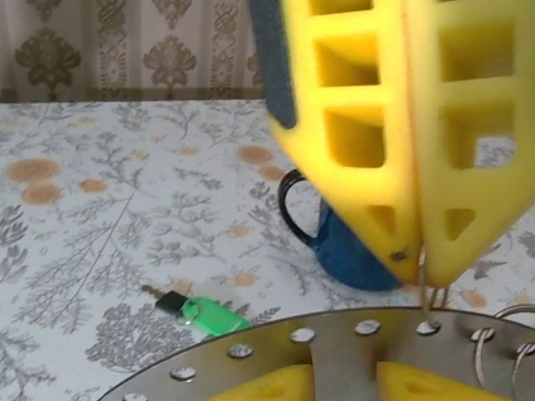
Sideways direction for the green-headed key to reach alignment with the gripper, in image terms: right.
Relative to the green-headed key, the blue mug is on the right in the image.
